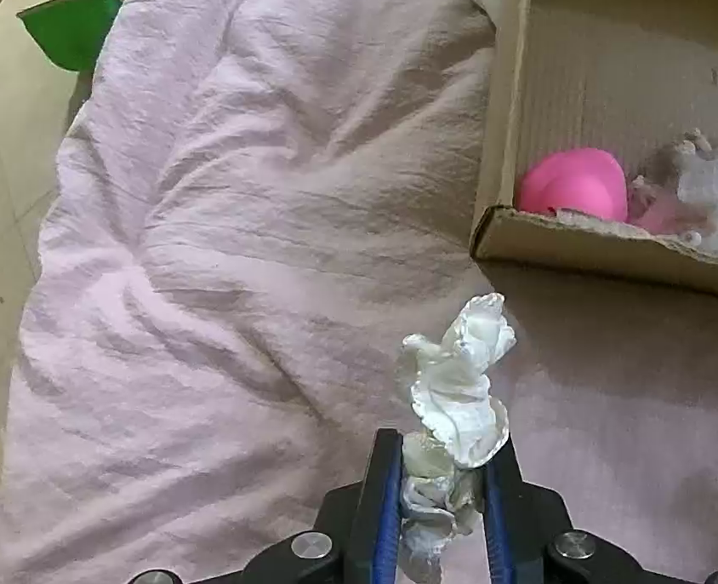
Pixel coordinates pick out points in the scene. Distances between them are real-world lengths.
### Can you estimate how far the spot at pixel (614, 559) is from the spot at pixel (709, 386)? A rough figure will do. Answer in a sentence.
I get 6 inches.

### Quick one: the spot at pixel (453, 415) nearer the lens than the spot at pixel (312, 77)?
yes

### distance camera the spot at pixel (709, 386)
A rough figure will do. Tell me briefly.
Depth: 7 inches.

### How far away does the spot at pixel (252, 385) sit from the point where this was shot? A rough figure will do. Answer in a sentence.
It's about 7 inches away.

